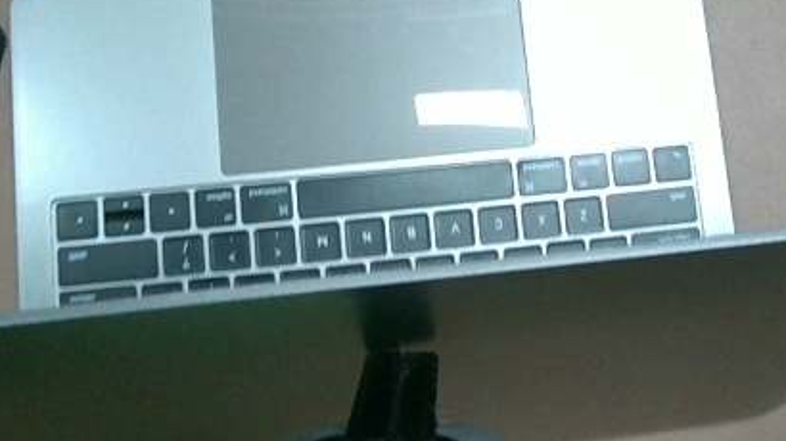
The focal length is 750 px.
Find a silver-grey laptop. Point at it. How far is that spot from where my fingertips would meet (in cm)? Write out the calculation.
Where the fingertips would meet: pixel (402, 398), depth ≈ 16.4 cm
Silver-grey laptop: pixel (227, 133), depth ≈ 31.5 cm
Forward = object depth - fingertip depth = 31.5 - 16.4 = 15.1 cm
Right of the fingertips ≈ -8.4 cm
Down from the fingertips ≈ -5.6 cm
Straight-line distance = √(forward² + right² + down²) = √(15.1² + (-8.4)² + (-5.6)²) = 18.2 cm
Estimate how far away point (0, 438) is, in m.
0.196
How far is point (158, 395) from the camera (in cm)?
17.7
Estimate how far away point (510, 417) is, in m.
0.256
